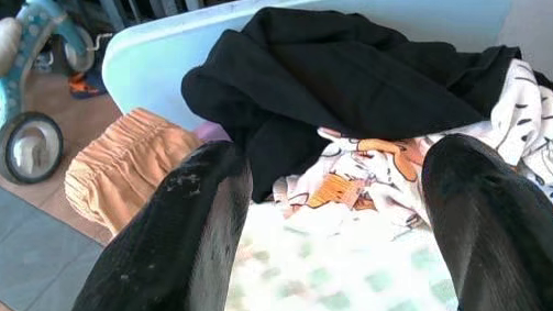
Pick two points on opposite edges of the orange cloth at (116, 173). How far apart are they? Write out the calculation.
Real size ~ 9.0 cm
Opposite edges: (78, 214), (166, 120)
Apparent size = sqrt((166 - 78)**2 + (214 - 120)**2) = 129 px
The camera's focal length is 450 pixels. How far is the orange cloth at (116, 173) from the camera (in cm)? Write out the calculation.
Distance = focal length * real size / apparent size = 450 * 9.0 / 129 = 31.4 cm
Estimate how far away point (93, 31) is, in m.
1.262
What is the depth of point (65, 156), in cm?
109.0
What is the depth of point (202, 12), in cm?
37.6
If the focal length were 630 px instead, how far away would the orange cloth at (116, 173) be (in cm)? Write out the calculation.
Distance = focal length * real size / apparent size = 630 * 9.0 / 129 = 44.0 cm
